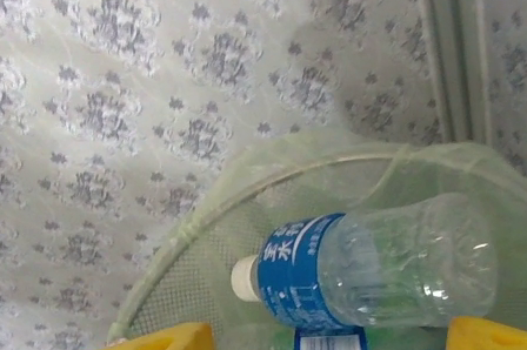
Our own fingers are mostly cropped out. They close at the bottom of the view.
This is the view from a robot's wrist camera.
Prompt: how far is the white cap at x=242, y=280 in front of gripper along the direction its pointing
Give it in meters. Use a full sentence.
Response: In the gripper's forward direction, the gap from the tips to the white cap at x=242, y=280 measures 0.166 meters.

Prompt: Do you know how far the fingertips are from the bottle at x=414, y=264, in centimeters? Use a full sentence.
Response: From the end effector fingertips to the bottle at x=414, y=264 it is 12.9 centimeters.

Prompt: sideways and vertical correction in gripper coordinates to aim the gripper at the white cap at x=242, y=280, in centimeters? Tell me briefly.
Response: Move 5.4 centimeters to the left and 11.8 centimeters down.

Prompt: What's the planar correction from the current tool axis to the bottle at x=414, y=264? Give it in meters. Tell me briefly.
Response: Shift 0.041 meters to the right and 0.061 meters down.

